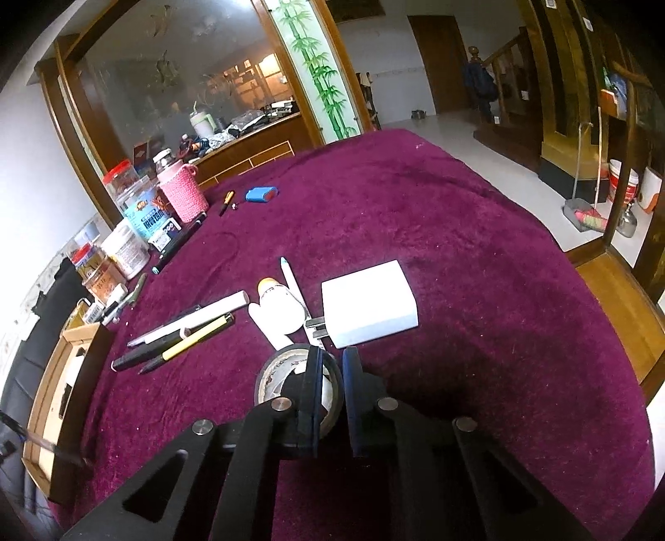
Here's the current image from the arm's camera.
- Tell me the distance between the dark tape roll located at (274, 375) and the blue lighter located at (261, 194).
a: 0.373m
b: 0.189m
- a
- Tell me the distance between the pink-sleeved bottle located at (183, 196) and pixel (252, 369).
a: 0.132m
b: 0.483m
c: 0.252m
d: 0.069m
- b
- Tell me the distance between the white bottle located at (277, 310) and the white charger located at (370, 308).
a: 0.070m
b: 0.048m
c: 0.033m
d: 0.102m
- a
